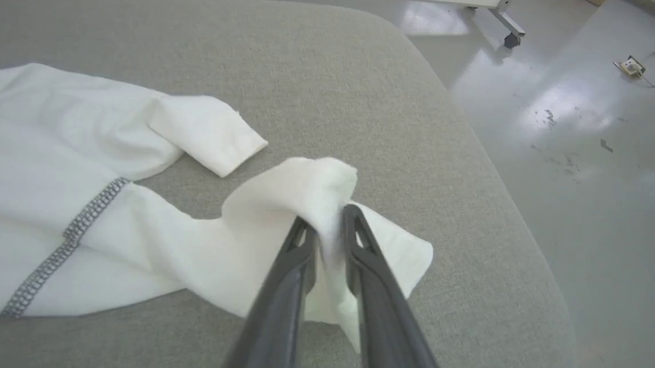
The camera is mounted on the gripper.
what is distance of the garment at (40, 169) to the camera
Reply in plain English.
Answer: From the viewpoint of this photo, the garment at (40, 169) is 14.8 cm away.
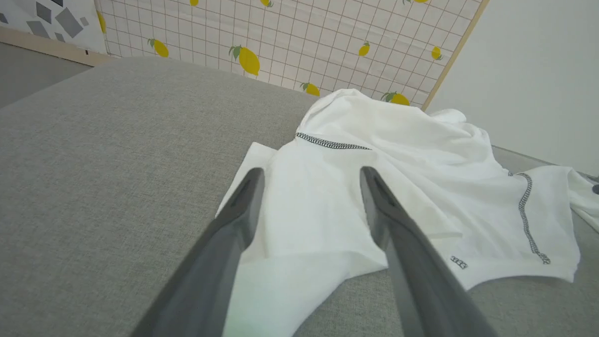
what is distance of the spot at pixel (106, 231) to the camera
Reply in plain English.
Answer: From the viewpoint of this photo, the spot at pixel (106, 231) is 17.1 cm away.
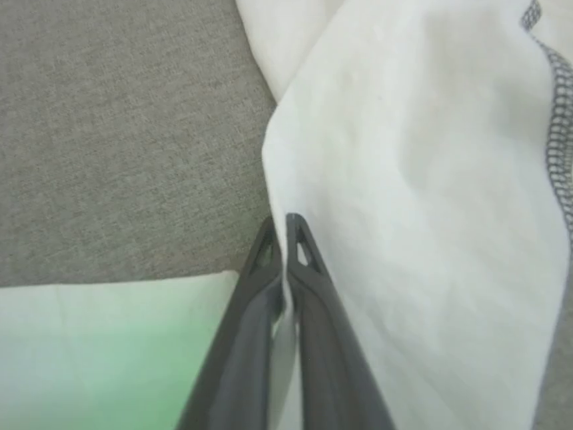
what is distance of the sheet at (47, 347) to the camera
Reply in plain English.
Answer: From the viewpoint of this photo, the sheet at (47, 347) is 9.5 cm away.
